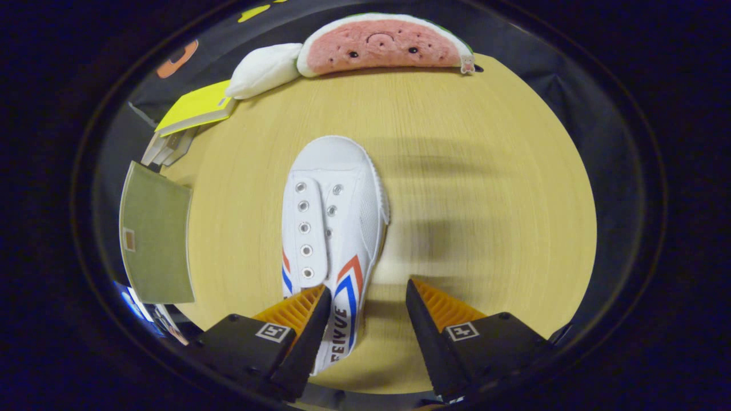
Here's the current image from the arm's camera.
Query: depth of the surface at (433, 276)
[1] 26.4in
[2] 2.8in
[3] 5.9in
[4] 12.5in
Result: [3]
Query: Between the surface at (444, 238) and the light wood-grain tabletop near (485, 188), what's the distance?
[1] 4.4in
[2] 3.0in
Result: [2]
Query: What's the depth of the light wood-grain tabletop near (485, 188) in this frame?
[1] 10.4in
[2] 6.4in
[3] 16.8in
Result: [2]
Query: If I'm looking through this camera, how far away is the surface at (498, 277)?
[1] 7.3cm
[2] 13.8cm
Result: [2]
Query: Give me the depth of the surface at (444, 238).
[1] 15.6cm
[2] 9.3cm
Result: [1]
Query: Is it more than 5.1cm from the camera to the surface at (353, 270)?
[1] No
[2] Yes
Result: [2]
